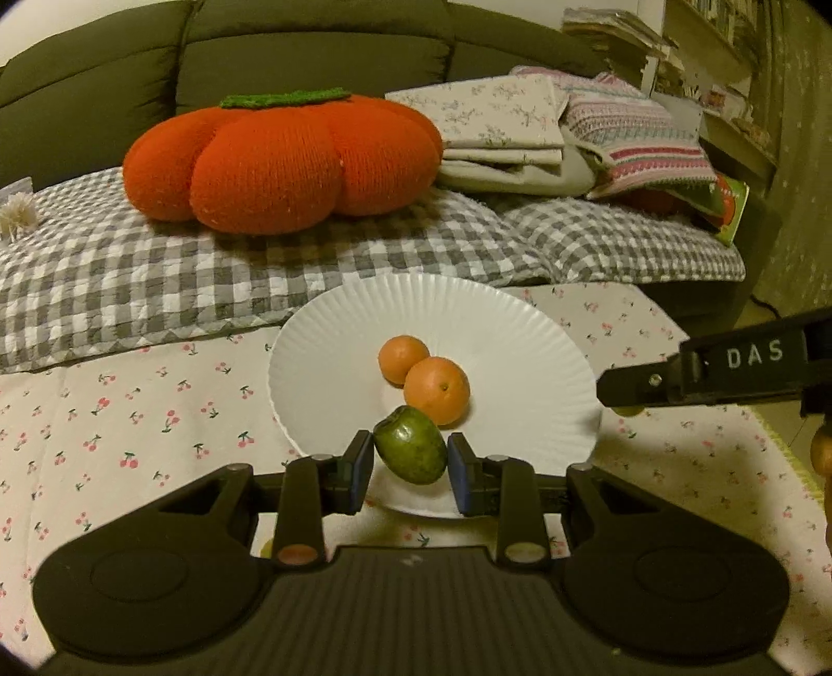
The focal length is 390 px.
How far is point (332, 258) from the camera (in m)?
0.329
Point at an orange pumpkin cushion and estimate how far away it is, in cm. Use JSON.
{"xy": [252, 165], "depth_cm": 25.4}
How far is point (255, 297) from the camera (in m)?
0.295
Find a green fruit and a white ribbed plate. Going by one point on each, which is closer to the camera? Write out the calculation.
Green fruit: at (408, 440), depth ≈ 14.1 cm
White ribbed plate: at (535, 409), depth ≈ 24.7 cm
Depths: 14.1 < 24.7
Answer: green fruit
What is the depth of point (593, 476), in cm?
8.7
